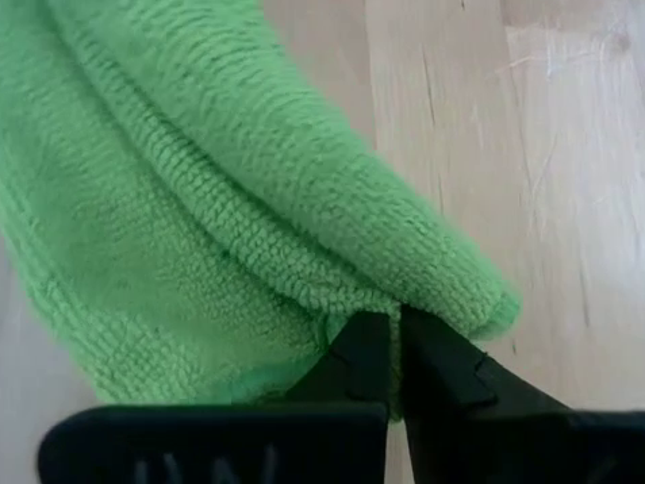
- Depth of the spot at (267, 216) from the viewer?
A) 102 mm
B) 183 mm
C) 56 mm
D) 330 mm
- A)
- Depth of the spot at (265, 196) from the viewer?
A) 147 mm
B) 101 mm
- B)
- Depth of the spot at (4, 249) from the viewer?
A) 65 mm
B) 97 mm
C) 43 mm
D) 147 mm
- B)
